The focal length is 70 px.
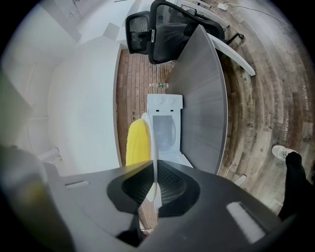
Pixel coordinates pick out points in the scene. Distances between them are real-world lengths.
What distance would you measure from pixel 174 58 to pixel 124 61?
75.8cm

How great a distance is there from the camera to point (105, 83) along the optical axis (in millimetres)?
718

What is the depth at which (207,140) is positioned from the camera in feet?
0.956

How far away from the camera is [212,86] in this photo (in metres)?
0.238

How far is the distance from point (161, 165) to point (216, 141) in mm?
265

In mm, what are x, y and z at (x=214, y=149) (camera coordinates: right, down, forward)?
(225, 97, 248)

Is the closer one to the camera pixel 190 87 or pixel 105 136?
pixel 190 87

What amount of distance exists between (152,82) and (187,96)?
2.194 feet

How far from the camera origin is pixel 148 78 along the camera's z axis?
901 millimetres

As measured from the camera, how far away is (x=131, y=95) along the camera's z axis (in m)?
0.903

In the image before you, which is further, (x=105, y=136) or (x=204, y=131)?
(x=105, y=136)

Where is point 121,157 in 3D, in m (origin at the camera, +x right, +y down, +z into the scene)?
(-0.529, 0.473, 0.966)

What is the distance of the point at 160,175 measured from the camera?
9.4 centimetres

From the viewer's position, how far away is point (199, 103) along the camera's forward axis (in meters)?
0.336

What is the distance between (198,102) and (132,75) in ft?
3.095

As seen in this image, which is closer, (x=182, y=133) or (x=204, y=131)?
(x=204, y=131)

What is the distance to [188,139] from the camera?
44.8 centimetres
